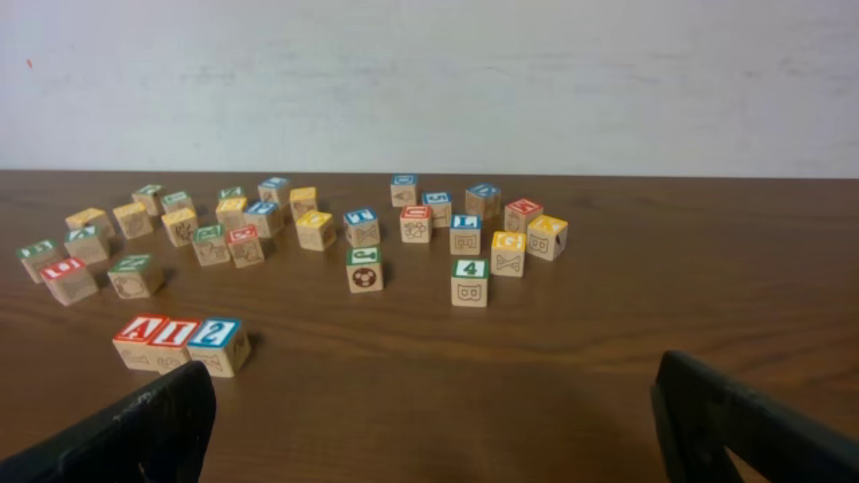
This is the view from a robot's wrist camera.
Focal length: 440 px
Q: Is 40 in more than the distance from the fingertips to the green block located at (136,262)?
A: yes
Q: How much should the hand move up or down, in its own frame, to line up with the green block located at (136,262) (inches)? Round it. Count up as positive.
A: -5
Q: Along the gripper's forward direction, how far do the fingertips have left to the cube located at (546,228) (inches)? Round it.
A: 12
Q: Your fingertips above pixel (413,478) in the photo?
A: yes
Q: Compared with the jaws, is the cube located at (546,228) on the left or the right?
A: right
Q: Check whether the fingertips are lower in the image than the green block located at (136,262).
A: yes
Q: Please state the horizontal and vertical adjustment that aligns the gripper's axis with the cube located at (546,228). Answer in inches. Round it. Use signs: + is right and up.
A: (5, -4)
